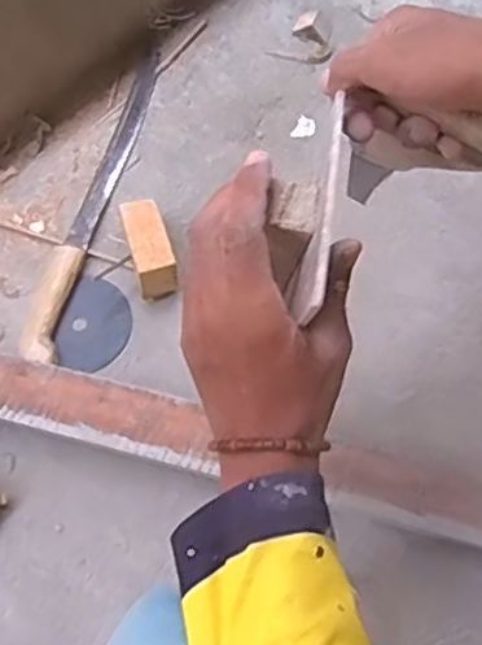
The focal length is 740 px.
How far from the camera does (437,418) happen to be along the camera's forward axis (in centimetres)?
73.0

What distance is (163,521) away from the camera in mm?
719

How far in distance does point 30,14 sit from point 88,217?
0.718 feet

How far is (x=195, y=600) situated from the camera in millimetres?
400

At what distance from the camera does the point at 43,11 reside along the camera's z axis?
0.748 meters

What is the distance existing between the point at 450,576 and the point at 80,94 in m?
0.651

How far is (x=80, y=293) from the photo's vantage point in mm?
785

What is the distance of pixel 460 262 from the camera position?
78.7cm

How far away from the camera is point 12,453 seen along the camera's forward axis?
2.420 feet

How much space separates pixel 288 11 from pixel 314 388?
0.681 metres

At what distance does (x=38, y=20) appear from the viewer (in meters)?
0.752

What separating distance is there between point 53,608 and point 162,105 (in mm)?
531

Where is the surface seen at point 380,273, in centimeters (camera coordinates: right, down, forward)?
(14.8, -5.4, 78.0)

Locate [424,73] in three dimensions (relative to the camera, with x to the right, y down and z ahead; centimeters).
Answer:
(8.6, -11.6, 33.0)

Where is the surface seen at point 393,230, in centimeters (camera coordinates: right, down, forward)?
(16.5, -10.1, 79.3)

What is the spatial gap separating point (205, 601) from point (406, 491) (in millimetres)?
313

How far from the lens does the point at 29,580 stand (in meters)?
0.699

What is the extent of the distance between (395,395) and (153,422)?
23.4 centimetres
